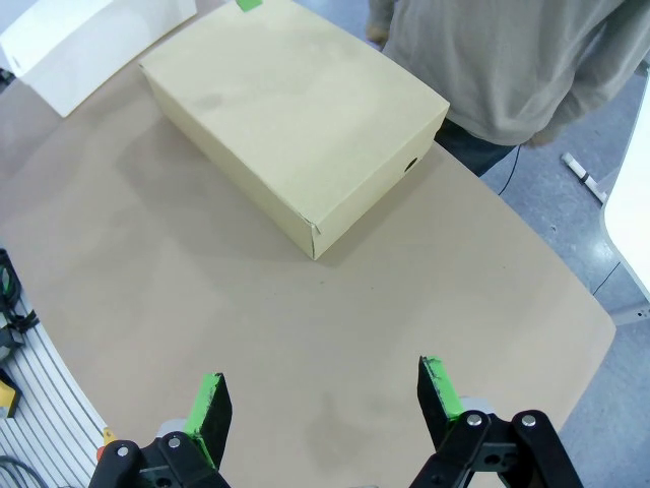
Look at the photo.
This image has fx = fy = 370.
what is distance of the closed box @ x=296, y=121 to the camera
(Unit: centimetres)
Around 36.7 cm.
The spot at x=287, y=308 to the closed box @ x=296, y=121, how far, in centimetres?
Around 21.5 cm.
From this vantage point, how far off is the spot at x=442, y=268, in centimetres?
Around 44.7 cm.
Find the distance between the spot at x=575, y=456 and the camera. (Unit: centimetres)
Around 112.0 cm.
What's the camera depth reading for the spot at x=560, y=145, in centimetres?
Around 152.7 cm.
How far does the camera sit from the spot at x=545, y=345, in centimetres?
Around 41.8 cm.
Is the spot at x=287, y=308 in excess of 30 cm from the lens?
Yes.
